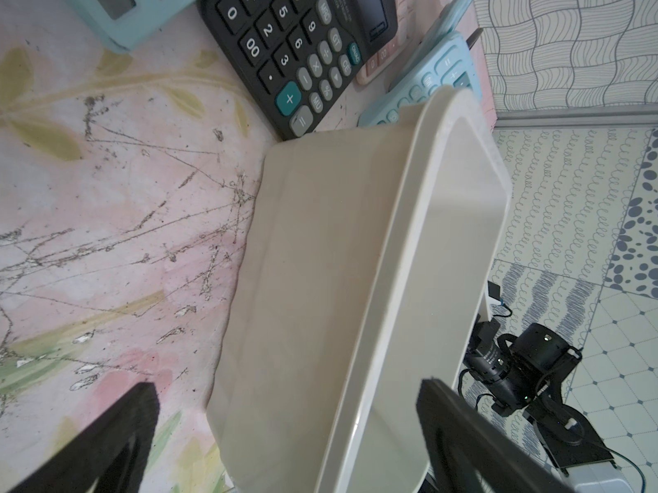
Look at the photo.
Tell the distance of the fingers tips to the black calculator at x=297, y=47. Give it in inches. 8.7in
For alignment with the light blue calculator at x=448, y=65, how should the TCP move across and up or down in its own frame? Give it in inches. right: 6.2in, up: 4.3in
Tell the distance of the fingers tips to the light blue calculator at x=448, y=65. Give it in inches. 12.4in
